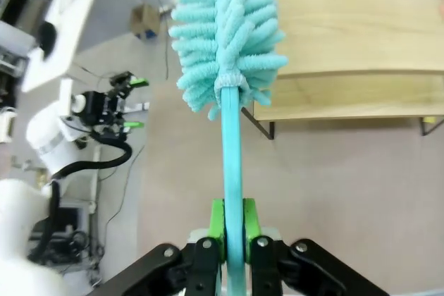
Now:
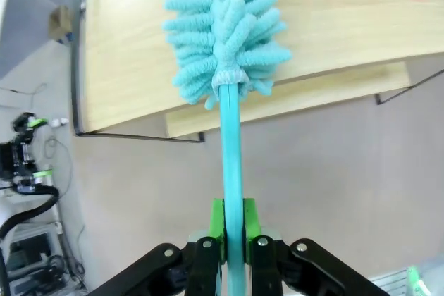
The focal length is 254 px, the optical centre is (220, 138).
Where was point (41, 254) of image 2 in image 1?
[67, 226]
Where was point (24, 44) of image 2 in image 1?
[102, 30]
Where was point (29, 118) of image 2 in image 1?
[132, 77]
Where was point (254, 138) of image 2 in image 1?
[318, 145]
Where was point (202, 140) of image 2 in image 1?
[272, 137]
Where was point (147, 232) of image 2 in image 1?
[200, 211]
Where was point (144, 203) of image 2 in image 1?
[205, 184]
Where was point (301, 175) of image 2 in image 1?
[352, 184]
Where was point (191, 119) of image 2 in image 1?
[277, 108]
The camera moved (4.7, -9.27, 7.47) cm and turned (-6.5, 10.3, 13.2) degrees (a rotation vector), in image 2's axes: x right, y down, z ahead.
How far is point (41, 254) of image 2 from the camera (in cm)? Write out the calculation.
Match in image 1: (67, 226)
Lens distortion: too large to triangulate
Estimated depth ≈ 147.4 cm
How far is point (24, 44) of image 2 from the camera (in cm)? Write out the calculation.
Match in image 1: (102, 30)
Lens distortion: too large to triangulate
Estimated depth ≈ 196.2 cm
